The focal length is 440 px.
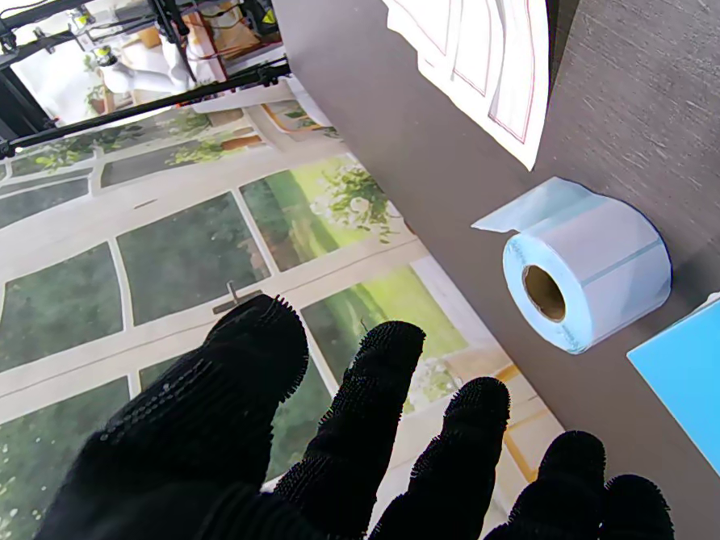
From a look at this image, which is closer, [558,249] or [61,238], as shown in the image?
[558,249]

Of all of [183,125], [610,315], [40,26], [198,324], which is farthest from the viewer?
[40,26]

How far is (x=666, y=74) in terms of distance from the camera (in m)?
0.205

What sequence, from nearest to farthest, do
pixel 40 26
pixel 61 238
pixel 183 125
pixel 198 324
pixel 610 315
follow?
pixel 610 315 → pixel 198 324 → pixel 61 238 → pixel 183 125 → pixel 40 26

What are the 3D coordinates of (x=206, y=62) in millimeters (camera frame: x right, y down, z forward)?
(-817, -1111, 2478)

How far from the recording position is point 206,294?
24.76 inches

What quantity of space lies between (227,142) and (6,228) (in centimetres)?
39.0

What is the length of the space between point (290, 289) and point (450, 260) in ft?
0.728

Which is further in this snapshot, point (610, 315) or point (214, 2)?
point (214, 2)

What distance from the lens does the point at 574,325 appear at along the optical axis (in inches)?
10.29

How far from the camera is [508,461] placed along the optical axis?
452 mm

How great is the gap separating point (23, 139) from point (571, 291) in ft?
3.702

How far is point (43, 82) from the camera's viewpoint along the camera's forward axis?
276.2cm

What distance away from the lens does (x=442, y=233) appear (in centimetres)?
56.3

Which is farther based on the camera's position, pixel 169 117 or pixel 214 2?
pixel 214 2

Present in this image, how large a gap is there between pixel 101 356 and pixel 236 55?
2.394 m

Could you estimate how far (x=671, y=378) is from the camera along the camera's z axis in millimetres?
205

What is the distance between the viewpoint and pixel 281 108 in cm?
92.8

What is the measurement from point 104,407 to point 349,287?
1.064 feet

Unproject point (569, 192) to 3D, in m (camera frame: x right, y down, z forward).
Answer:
(0.142, -0.052, 0.292)

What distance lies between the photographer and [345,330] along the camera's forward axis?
1.870 feet

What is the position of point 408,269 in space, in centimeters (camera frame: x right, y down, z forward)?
(6.9, -0.1, 62.5)

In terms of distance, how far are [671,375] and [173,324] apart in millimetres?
562
